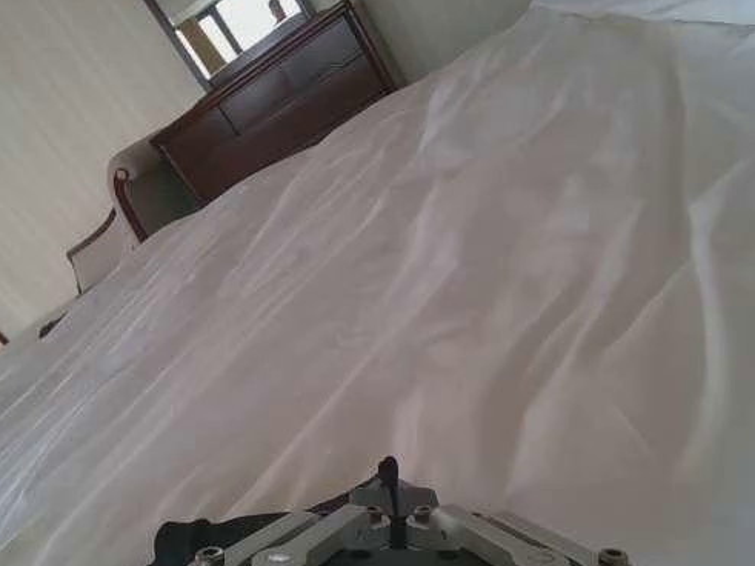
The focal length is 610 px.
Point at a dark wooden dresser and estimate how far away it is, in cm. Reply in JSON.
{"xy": [331, 69], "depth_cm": 267.4}
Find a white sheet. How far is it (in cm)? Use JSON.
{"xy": [557, 282], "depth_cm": 32.6}
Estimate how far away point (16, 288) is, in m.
3.998
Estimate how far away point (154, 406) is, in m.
0.523
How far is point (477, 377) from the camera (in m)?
0.300
